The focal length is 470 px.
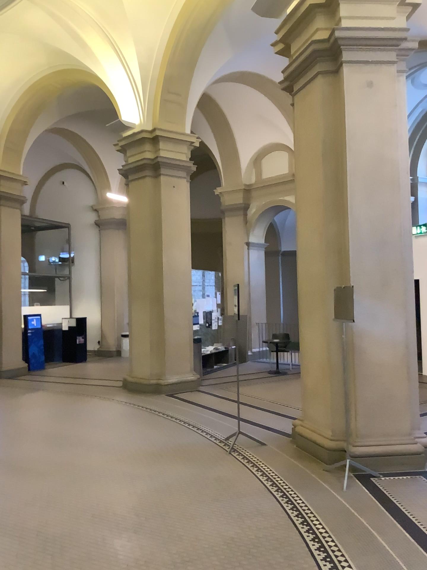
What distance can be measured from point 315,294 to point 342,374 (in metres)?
0.85

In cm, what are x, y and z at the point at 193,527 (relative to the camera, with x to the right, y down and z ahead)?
(-13, 176, 335)

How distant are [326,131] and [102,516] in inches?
160

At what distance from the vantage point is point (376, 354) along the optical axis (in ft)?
15.1

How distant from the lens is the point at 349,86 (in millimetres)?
4703

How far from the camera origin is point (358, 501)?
3719 mm

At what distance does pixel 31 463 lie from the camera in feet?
15.4

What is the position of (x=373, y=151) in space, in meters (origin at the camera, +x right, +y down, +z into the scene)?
(1.59, -1.26, 4.68)

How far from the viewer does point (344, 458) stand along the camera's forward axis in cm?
445

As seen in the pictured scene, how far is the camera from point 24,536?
3.29 meters

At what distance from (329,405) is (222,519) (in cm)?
180

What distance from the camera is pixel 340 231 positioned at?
470 centimetres

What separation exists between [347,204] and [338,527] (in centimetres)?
282

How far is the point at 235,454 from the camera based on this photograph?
489 cm

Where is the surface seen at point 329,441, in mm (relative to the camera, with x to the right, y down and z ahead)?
(1169, 1623, 4750)

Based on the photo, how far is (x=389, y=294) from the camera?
4617 millimetres
